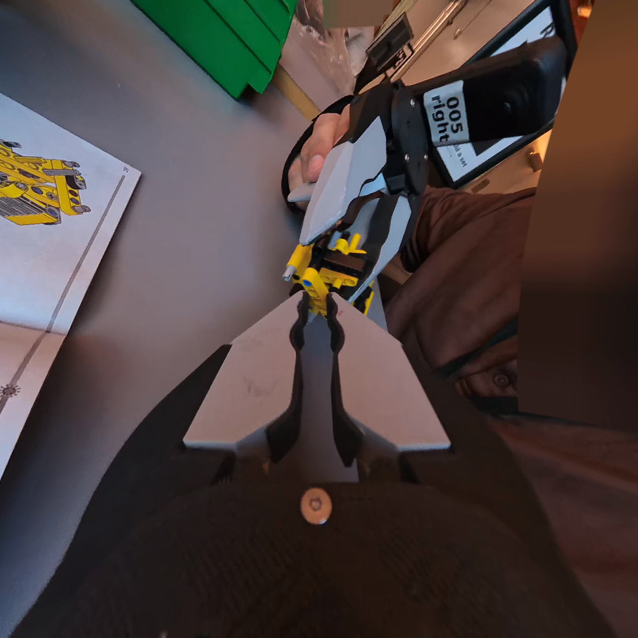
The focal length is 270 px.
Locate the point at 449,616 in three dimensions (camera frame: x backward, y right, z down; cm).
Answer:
(-3.8, 1.9, 4.3)

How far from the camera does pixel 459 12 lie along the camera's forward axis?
4.208 m

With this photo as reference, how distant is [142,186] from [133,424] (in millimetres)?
144

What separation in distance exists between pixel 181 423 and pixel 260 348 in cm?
3.3

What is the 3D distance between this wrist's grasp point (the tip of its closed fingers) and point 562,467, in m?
0.211

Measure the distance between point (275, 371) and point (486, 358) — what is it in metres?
0.252

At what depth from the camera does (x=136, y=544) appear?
0.045 metres

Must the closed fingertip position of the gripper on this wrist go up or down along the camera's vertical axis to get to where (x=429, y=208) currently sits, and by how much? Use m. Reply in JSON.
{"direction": "up", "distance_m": 0.155}

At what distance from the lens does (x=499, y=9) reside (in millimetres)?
3686

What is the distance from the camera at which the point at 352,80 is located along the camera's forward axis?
0.703 m

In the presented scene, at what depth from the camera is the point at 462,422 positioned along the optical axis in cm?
6.9

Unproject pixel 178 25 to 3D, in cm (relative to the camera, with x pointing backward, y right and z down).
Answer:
(-26.7, -14.0, -29.2)

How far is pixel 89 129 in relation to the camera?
0.160 meters

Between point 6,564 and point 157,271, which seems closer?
point 6,564

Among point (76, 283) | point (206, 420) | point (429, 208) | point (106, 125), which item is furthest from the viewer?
point (429, 208)

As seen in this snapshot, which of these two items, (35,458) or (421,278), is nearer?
(35,458)

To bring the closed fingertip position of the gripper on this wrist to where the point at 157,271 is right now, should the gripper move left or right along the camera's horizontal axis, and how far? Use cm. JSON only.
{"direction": "left", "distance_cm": 9.0}

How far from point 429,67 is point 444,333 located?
220.85 inches

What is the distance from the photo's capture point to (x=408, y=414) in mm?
71

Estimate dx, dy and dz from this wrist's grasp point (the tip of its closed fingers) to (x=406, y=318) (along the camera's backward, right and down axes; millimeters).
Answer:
(-193, 114, 14)

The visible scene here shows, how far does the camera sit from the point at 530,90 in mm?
155

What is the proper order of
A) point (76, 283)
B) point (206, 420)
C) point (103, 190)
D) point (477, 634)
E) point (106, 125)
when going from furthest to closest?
point (106, 125), point (103, 190), point (76, 283), point (206, 420), point (477, 634)

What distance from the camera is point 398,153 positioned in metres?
0.189

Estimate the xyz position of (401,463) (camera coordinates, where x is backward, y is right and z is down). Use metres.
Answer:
(-0.062, 0.019, 0.033)

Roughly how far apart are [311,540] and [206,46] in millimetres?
413

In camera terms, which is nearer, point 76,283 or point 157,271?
point 76,283

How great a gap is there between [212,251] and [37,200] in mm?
84
